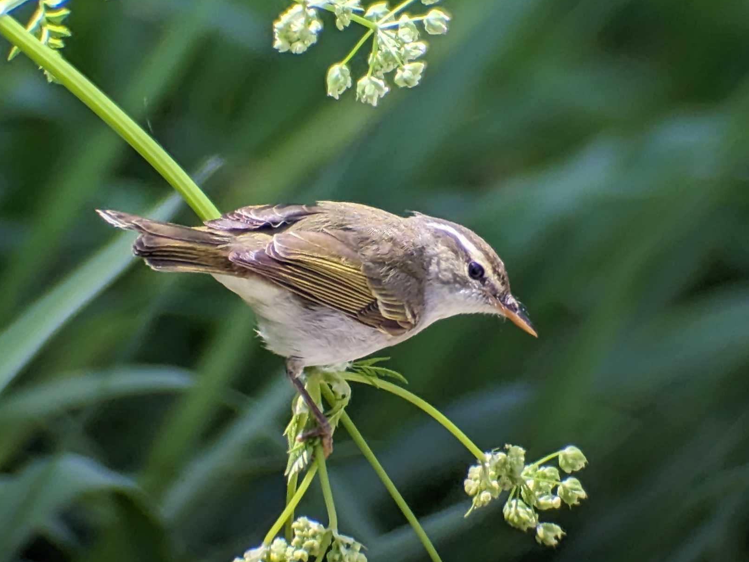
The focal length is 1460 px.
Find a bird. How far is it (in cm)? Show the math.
Location: (335, 277)
Endpoints: (100, 213), (525, 311)
Size in pixels = √((525 - 100)² + (311 - 213)²) = 436 px
Real size ≈ 10.8 cm
Distance from the camera = focal length × real size / size in pixels = 1460 × 10.8 / 436 = 36.2 cm
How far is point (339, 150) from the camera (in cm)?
52.2
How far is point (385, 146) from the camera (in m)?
0.525
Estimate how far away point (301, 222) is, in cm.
36.2
